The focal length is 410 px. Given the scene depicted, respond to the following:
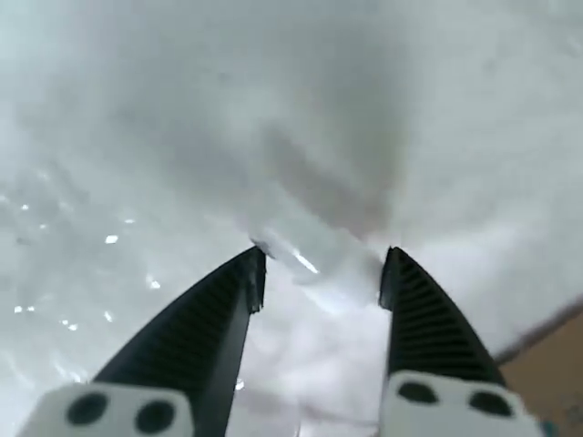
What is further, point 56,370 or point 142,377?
point 56,370

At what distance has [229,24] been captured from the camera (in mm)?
108

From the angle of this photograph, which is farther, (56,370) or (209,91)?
(56,370)

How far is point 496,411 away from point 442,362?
1.5cm

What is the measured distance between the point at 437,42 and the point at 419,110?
1.8 centimetres

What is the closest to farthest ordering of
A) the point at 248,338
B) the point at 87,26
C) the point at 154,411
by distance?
the point at 154,411 → the point at 87,26 → the point at 248,338

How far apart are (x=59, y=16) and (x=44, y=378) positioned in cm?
13.4

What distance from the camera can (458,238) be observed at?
0.13 metres

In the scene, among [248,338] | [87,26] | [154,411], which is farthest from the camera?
[248,338]

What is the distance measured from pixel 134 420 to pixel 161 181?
2.92 inches

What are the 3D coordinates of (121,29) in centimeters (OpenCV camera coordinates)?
(-4.8, -5.0, 10.9)

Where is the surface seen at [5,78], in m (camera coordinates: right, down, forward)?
(-0.084, -0.040, 0.117)

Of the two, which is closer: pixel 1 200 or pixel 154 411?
pixel 154 411

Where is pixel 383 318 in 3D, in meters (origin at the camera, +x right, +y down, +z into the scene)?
(0.030, 0.036, 0.148)

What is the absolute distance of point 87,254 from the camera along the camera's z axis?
0.455 ft

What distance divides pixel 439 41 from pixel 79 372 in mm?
171

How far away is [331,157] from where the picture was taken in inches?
4.81

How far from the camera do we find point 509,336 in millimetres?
147

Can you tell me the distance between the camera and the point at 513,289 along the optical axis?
0.455 feet

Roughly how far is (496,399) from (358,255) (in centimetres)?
6.2

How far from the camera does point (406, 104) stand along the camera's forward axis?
0.12 metres

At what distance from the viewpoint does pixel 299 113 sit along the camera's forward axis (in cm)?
11.7

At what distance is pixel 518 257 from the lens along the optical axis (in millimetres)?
134
